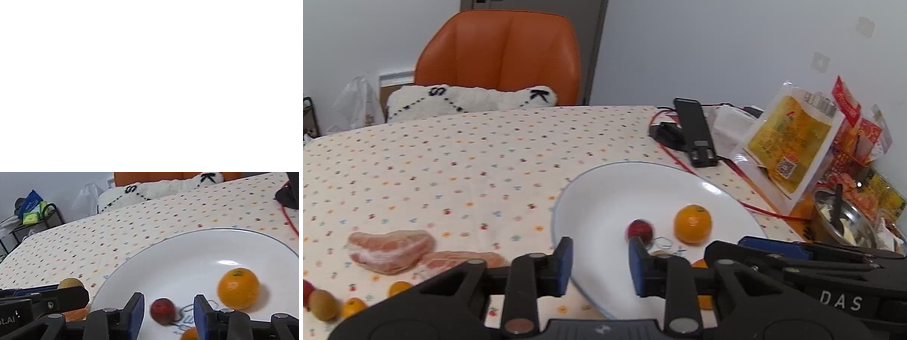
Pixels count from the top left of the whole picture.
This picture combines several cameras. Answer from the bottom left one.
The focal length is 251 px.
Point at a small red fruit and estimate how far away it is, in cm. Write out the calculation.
Location: (162, 311)
Endpoints: (162, 297), (162, 325)
Apparent size = 325 − 297 = 28 px
Real size ≈ 2.6 cm
Distance from the camera = focal length × real size ÷ apparent size = 251 × 2.6 ÷ 28 = 23.3 cm
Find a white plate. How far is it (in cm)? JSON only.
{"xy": [288, 259], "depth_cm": 21.4}
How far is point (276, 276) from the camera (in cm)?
22.1
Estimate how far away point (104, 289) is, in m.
0.25
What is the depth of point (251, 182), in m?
0.47
